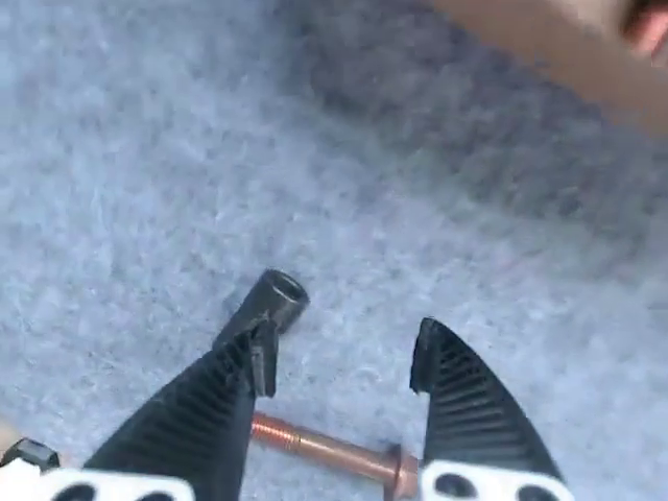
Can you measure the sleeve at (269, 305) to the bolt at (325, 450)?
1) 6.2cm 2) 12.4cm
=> 1) 6.2cm
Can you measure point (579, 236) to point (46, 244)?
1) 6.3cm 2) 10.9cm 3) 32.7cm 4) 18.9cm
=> 4) 18.9cm
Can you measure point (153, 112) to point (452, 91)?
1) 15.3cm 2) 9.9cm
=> 2) 9.9cm
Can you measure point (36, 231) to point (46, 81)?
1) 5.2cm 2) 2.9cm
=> 1) 5.2cm
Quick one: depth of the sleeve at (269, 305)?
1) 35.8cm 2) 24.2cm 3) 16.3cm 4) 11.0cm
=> 3) 16.3cm
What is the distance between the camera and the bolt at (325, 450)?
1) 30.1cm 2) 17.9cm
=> 2) 17.9cm
